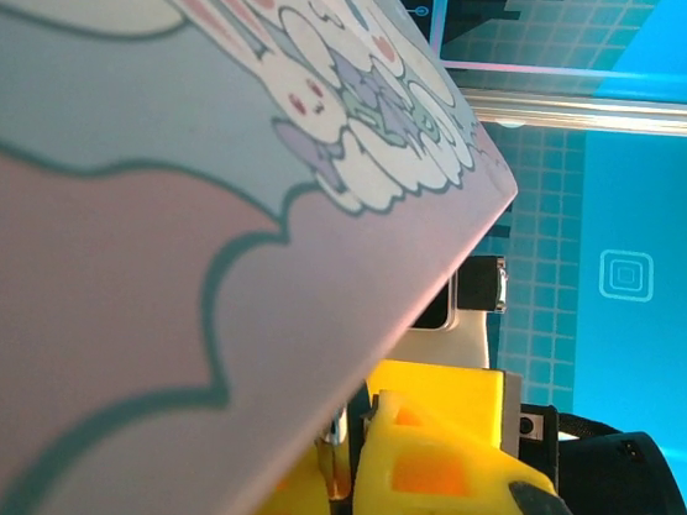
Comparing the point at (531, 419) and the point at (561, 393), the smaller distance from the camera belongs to the point at (531, 419).
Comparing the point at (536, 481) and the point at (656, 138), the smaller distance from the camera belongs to the point at (536, 481).
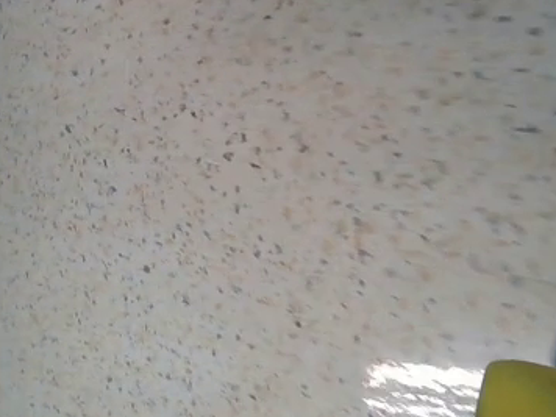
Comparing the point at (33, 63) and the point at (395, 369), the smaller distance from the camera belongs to the point at (395, 369).
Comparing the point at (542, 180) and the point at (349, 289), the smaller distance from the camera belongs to the point at (542, 180).
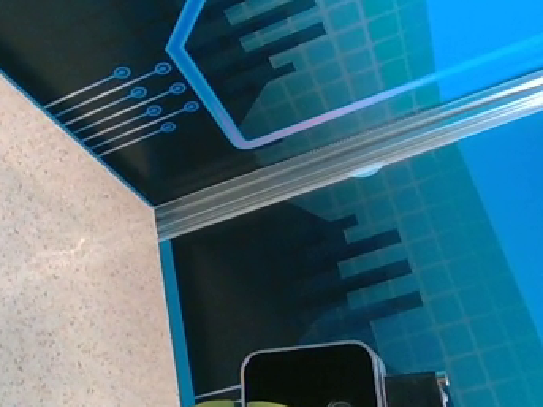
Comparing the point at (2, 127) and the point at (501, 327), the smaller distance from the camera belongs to the point at (2, 127).
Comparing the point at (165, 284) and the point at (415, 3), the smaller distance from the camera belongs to the point at (415, 3).
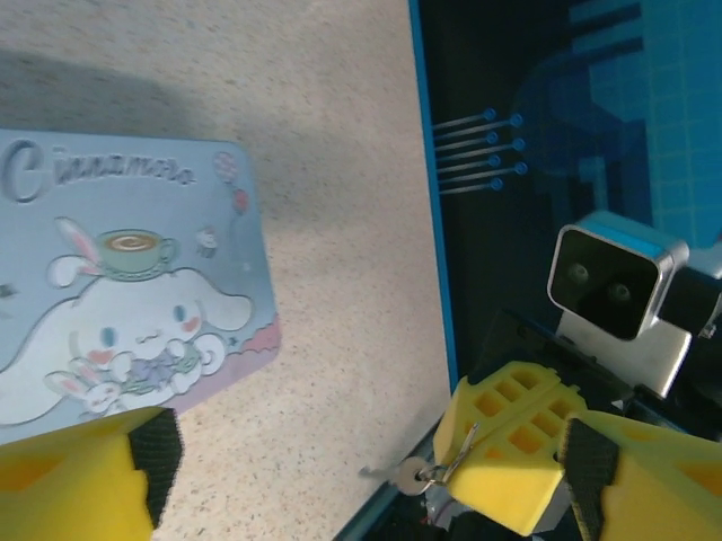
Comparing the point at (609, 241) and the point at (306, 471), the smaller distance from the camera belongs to the point at (609, 241).
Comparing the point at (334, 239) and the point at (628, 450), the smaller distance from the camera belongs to the point at (628, 450).
